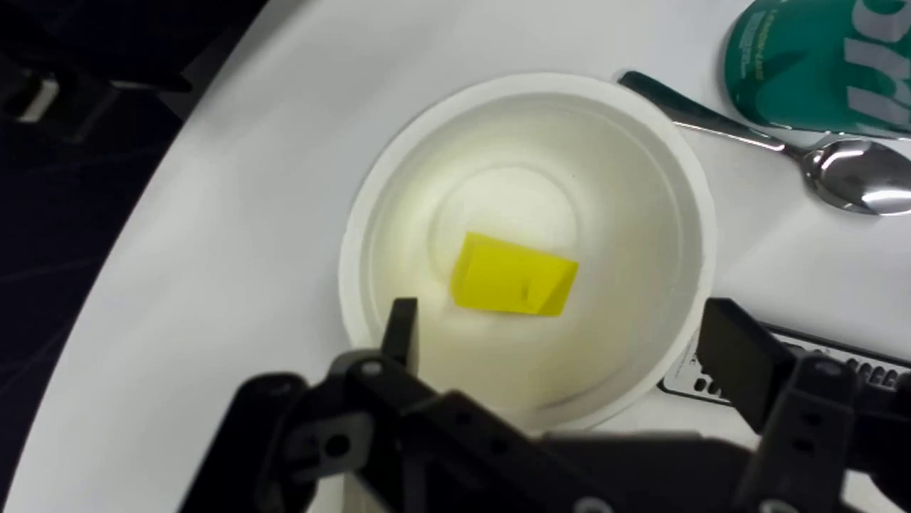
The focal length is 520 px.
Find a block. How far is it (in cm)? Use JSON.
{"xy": [507, 277], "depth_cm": 26.0}
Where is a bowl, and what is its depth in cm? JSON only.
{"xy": [353, 271], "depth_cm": 22.0}
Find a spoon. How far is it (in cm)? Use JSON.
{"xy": [855, 178], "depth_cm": 28.1}
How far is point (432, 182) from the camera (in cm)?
23.9
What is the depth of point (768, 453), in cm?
8.2
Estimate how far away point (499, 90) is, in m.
0.204
